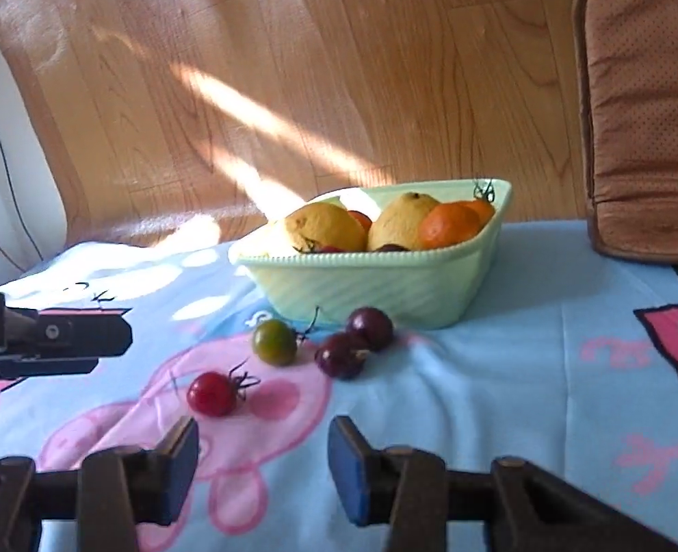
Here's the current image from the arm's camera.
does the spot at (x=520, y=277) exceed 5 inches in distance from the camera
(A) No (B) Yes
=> B
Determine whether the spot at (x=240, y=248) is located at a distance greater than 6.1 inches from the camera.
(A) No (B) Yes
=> B
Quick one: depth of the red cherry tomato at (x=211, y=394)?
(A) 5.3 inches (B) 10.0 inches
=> B
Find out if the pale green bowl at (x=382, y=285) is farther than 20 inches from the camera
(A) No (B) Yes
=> A
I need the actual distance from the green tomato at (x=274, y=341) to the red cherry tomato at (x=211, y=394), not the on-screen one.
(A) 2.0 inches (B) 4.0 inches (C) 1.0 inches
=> A
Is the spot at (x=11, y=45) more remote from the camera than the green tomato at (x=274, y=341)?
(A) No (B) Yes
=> B
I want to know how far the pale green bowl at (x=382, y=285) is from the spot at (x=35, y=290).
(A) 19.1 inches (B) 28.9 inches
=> A
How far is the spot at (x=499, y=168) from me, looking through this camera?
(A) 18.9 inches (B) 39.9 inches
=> A
